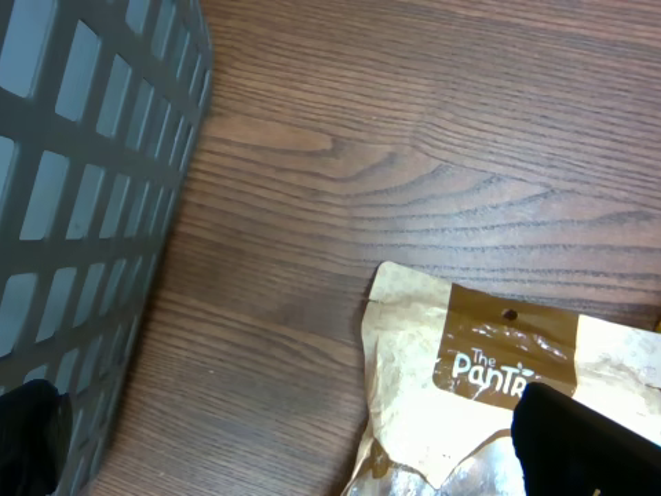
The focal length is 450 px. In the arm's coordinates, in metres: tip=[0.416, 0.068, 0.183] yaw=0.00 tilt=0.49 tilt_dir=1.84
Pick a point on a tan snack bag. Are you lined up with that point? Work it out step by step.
Tan snack bag: pixel (460, 343)
Spot straight below the gripper: (317, 309)
Gap right in the picture ~ 0.079 m
Gap up in the picture ~ -0.013 m
Picture right, in the arm's axes = (cos(yaw), sin(yaw)) = (cos(0.00), sin(0.00)) = (1.000, 0.000)
Picture up, in the arm's axes = (-sin(yaw), cos(yaw)) = (0.000, 1.000)
Move = gap right * picture right + gap up * picture up = 0.079 * (1.000, 0.000) + (-0.013) * (0.000, 1.000) = (0.079, -0.013) m
Target = tip + move = (0.416, 0.068) + (0.079, -0.013) = (0.495, 0.055) m
Length of the move = sqrt(0.079**2 + (-0.013)**2) = 0.080 m
Lined up (within 0.02 m)? 0.080 >= 0.02, so no
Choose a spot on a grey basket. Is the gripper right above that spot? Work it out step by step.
Grey basket: pixel (22, 104)
Spot straight below the gripper: (317, 309)
Gap right in the picture ~ -0.066 m
Gap up in the picture ~ 0.070 m
Picture right, in the arm's axes = (cos(yaw), sin(yaw)) = (cos(0.00), sin(0.00)) = (1.000, 0.000)
Picture up, in the arm's axes = (-sin(yaw), cos(yaw)) = (0.000, 1.000)
Move = gap right * picture right + gap up * picture up = -0.066 * (1.000, 0.000) + 0.070 * (0.000, 1.000) = (-0.066, 0.070) m
Target = tip + move = (0.416, 0.068) + (-0.066, 0.070) = (0.350, 0.138) m
Length of the move = sqrt((-0.066)**2 + 0.070**2) = 0.096 m
Lined up (within 0.02 m)? 0.096 >= 0.02, so no
